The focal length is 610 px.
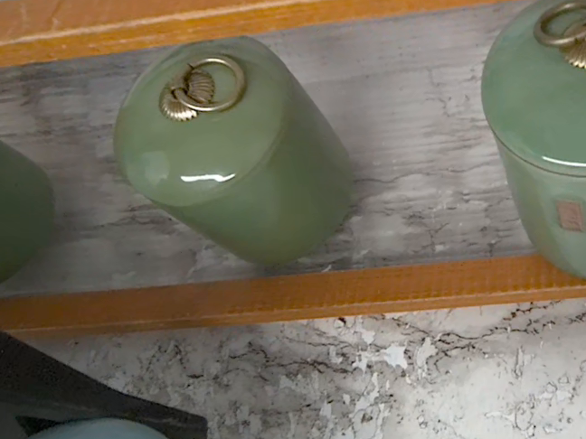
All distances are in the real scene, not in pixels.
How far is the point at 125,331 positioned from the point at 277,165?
0.129 m

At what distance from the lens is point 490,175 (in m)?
0.300

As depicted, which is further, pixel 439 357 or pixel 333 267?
pixel 333 267

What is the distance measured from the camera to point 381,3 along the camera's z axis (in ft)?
0.554

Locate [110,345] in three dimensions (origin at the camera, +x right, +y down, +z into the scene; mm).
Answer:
(-85, 61, 365)

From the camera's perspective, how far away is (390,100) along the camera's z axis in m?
0.345

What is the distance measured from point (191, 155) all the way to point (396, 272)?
0.097 metres

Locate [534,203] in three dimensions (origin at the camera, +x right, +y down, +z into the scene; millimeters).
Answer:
(84, -6, 205)

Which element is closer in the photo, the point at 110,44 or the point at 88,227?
the point at 110,44

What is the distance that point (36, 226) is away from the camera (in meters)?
0.377

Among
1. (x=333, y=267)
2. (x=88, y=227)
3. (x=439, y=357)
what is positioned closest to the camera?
(x=439, y=357)

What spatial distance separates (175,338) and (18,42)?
17.0cm

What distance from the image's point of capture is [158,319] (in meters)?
0.328

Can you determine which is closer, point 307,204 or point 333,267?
point 307,204

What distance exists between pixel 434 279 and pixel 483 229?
41 millimetres

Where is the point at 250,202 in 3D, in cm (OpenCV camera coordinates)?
(-1.3, -0.6, 26.5)

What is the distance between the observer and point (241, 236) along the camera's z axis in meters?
0.286

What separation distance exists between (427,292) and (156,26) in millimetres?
144

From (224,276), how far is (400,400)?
11.5 cm

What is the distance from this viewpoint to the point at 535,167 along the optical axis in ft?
0.604

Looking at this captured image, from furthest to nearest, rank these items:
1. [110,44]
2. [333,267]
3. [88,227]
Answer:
[88,227] > [333,267] > [110,44]

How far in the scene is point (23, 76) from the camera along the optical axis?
0.472 meters

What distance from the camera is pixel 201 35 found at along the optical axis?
0.194 metres
